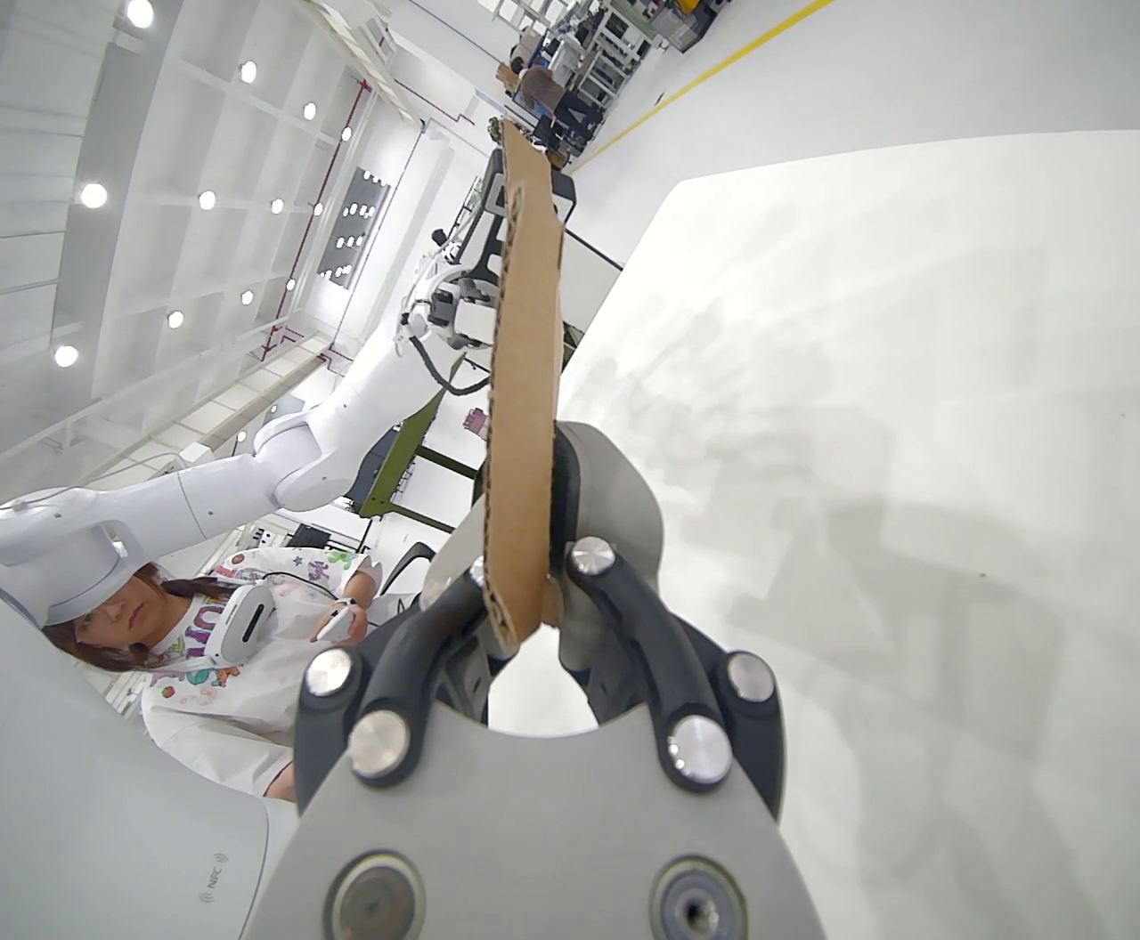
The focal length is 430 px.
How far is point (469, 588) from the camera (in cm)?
8.3
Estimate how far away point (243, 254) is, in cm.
525.0
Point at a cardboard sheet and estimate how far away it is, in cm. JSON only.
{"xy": [524, 523], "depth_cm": 8.8}
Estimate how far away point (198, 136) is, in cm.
388.7
